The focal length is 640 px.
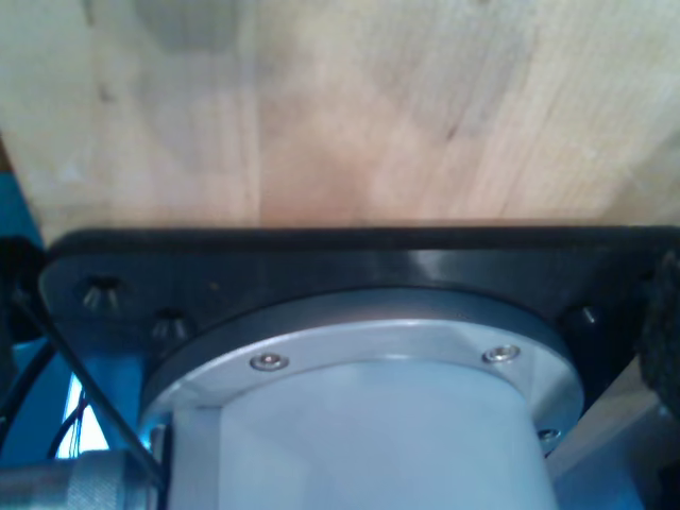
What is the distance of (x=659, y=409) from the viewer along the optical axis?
21.9 centimetres

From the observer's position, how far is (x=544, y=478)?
150 millimetres

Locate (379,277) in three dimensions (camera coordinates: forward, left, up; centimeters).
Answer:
(13.5, -0.9, -0.4)

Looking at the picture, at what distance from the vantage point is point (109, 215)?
0.121m

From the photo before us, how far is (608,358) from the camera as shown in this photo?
0.572ft

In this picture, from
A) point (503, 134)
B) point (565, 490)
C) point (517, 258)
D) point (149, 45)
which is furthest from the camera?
point (565, 490)

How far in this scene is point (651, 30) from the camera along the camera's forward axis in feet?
0.329

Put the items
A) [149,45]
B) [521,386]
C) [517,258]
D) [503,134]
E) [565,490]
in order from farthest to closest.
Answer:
[565,490]
[521,386]
[517,258]
[503,134]
[149,45]

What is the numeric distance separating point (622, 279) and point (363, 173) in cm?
6.7

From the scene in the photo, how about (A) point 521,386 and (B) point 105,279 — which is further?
(A) point 521,386

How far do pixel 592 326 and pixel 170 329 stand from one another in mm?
100

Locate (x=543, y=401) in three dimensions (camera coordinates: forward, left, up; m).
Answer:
(0.174, -0.055, -0.038)

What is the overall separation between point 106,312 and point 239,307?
27mm

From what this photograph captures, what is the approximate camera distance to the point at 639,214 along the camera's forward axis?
0.136 meters

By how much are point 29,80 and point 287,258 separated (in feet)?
0.178

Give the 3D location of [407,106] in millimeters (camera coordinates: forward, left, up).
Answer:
(107, -12, 25)

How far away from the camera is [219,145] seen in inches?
4.31

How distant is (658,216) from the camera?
0.451 ft

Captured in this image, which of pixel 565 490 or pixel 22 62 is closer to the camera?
pixel 22 62

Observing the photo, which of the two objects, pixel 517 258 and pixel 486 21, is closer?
pixel 486 21

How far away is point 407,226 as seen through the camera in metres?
0.132

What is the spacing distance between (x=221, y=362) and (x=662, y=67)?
3.99 inches
